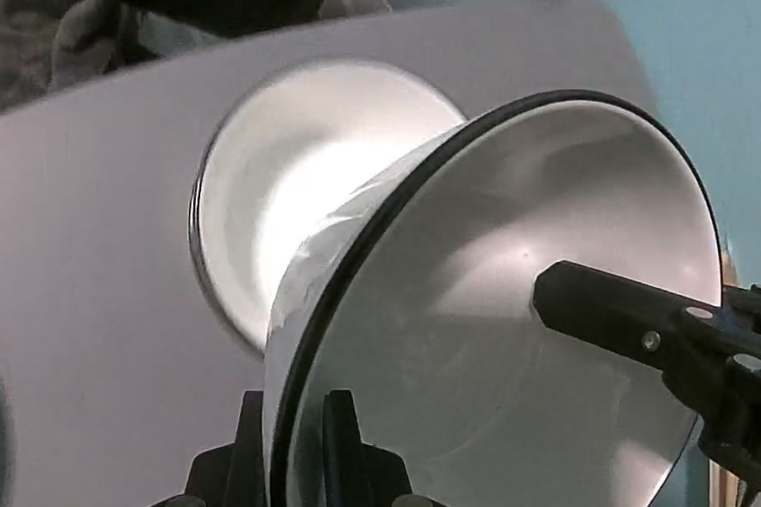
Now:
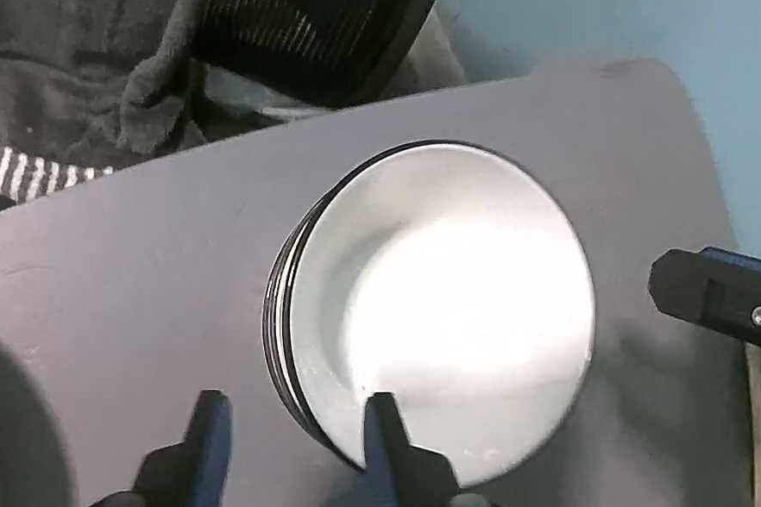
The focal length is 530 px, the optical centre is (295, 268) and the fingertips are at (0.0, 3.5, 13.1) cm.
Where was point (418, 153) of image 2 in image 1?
[332, 71]
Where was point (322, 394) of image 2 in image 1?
[234, 297]
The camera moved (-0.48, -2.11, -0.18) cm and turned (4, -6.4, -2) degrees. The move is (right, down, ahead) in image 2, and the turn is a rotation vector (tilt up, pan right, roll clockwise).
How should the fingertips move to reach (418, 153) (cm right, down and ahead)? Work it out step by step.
Match in image 1: (332, 71)
Lens distortion: too large to triangulate
Depth by eye ≈ 16.1 cm
Right of the camera ≈ 3.9 cm
Down from the camera ≈ -3.6 cm
Offset = (right, down, depth) - fingertips = (3.9, -3.6, 16.1) - (0.0, 3.5, 13.1) = (3.9, -7.1, 3.0) cm
Between the fingers? no
